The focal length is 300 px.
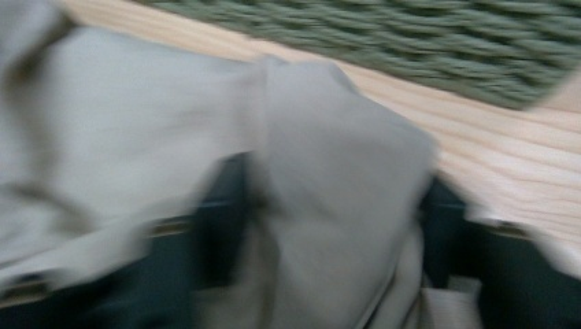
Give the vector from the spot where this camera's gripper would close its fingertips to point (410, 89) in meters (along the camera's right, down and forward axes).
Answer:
(0.046, -0.040, 0.022)

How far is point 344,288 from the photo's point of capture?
7.7cm

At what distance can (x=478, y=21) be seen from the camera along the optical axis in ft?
0.341

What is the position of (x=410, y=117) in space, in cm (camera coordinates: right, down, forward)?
(5.2, -2.0, 12.7)

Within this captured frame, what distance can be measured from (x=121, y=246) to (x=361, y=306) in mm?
68

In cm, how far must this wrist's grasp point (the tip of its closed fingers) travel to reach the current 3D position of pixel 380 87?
5.9

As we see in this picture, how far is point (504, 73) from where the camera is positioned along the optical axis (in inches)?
4.50

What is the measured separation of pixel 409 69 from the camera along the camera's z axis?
0.132 m

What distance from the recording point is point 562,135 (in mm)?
117

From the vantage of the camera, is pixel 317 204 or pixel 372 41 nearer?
pixel 317 204

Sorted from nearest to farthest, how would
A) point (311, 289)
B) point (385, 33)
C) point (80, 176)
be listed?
1. point (311, 289)
2. point (80, 176)
3. point (385, 33)

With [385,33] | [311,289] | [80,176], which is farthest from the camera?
[385,33]

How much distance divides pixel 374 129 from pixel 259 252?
0.051m

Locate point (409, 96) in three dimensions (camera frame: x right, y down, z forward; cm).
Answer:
(5.3, -3.0, 13.2)

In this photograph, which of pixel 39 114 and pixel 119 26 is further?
pixel 119 26

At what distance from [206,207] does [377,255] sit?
0.151ft

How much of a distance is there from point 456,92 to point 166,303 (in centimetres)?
13.5

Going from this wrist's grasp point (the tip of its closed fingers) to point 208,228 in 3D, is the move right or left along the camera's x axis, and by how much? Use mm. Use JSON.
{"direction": "left", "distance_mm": 28}

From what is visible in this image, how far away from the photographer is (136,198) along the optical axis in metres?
0.094

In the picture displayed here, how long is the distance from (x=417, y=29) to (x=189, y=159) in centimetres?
9.9

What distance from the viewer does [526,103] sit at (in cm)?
12.0

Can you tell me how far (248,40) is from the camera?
159 mm

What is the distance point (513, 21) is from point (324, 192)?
0.286 feet

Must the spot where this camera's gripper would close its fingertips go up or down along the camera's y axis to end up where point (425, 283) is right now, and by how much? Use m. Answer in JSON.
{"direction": "down", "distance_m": 0.025}

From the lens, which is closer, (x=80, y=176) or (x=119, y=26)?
(x=80, y=176)

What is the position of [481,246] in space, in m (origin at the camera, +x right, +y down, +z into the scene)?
(0.041, 0.018, 0.063)

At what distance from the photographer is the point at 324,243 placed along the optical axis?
0.082m
